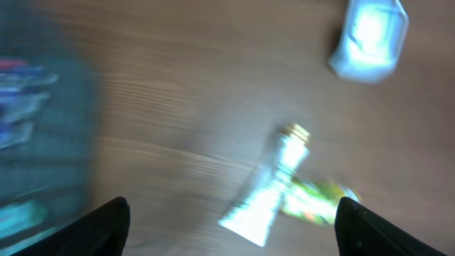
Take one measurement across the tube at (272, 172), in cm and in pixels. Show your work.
Actual span ≈ 22.7 cm
Edge pixels: (240, 235), (298, 125)
Apparent span = √((298 − 240)² + (235 − 125)²) = 124 px
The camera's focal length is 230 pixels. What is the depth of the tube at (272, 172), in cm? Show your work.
Depth = focal length × actual span / apparent span = 230 × 22.7 / 124 = 42.1 cm
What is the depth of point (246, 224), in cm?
39.3
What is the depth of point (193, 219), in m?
0.406
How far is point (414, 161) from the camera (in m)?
0.456
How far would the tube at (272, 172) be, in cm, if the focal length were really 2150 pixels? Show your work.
Depth = focal length × actual span / apparent span = 2150 × 22.7 / 124 = 393.6 cm
